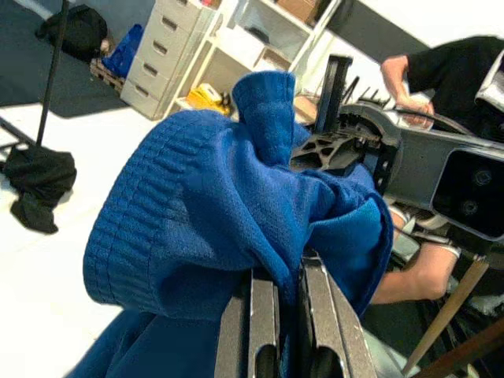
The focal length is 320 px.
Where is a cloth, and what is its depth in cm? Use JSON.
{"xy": [41, 177], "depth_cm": 94.3}
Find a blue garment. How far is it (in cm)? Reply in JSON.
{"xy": [207, 205], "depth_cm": 9.3}
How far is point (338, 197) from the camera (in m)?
0.113
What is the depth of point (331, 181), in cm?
11.6
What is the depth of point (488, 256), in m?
0.183
